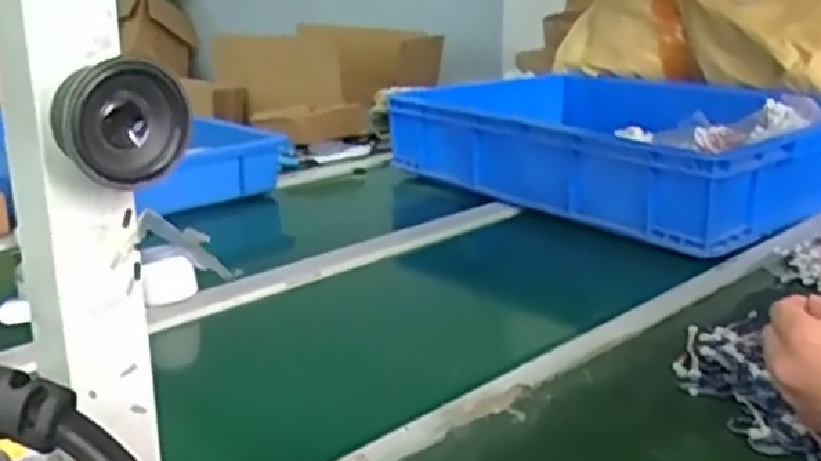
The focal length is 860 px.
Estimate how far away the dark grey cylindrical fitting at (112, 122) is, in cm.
35.7
